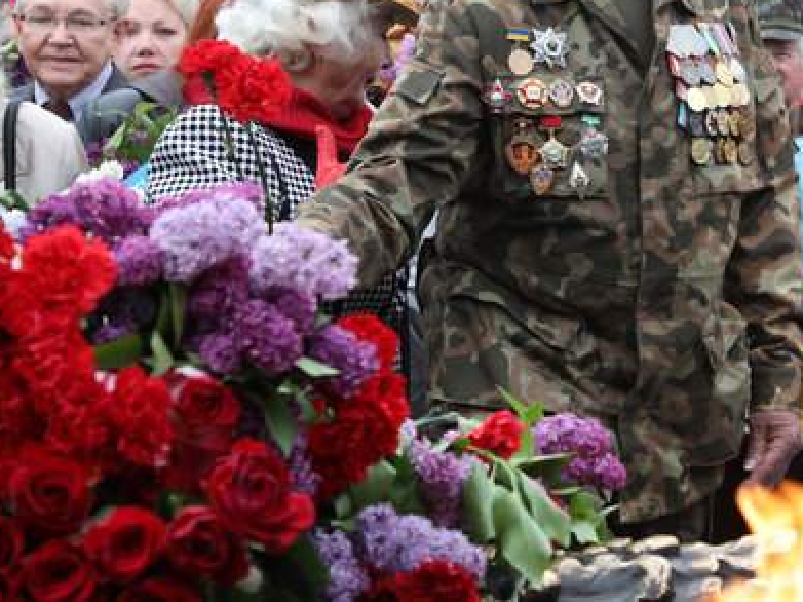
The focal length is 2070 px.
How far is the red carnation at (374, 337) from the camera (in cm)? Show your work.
Endpoints: (344, 315), (400, 367)
Actual span ≈ 10.6 cm
Span in the image = √((400 − 344)² + (367 − 315)²) = 76 px
Depth = focal length × actual span ÷ span in the image = 2070 × 10.6 ÷ 76 = 288.7 cm
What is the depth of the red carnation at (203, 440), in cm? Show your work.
Endpoints: (206, 376), (196, 490)
Actual span ≈ 14.4 cm
Span in the image = √((206 − 196)² + (490 − 376)²) = 114 px
Depth = focal length × actual span ÷ span in the image = 2070 × 14.4 ÷ 114 = 261.5 cm
